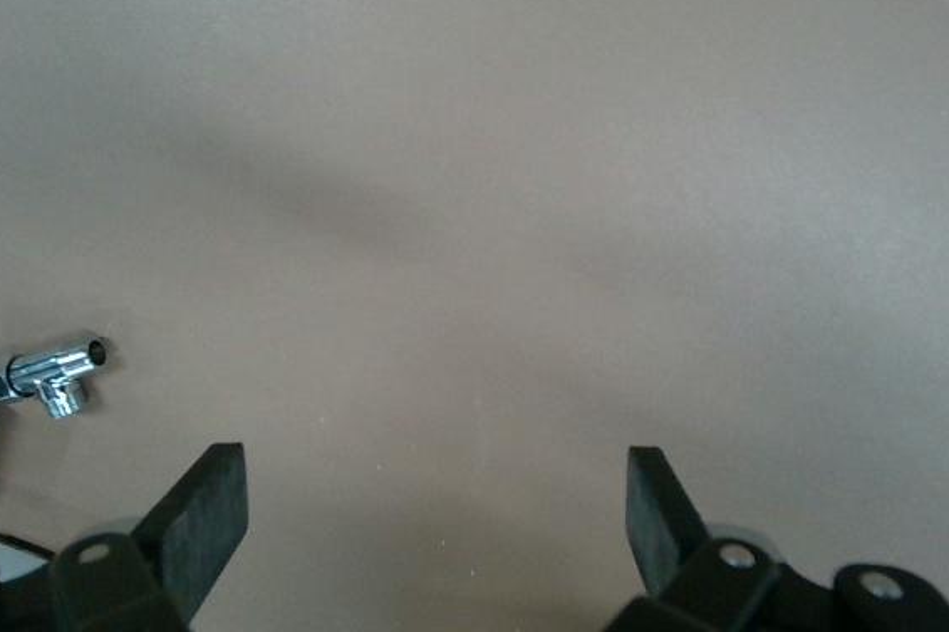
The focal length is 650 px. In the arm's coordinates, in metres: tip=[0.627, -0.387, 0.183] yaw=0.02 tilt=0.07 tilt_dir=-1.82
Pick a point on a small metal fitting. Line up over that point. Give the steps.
Small metal fitting: pixel (52, 372)
Going straight down, the gripper lands at: (463, 299)
Error right in the image ~ -0.220 m
Error up in the image ~ -0.034 m
Image right, in the arm's axes = (cos(yaw), sin(yaw)) = (cos(0.02), sin(0.02)) = (1.000, 0.020)
Image up, in the arm's axes = (-sin(yaw), cos(yaw)) = (-0.020, 1.000)
Move = error right * image right + error up * image up = -0.220 * (1.000, 0.020) + (-0.034) * (-0.020, 1.000) = (-0.219, -0.038) m
New position = tip + move = (0.627, -0.387) + (-0.219, -0.038) = (0.408, -0.425) m
Distance to move = sqrt((-0.219)**2 + (-0.038)**2) = 0.222 m
Lined up before the move (within 0.02 m)? 0.222 >= 0.02, so no
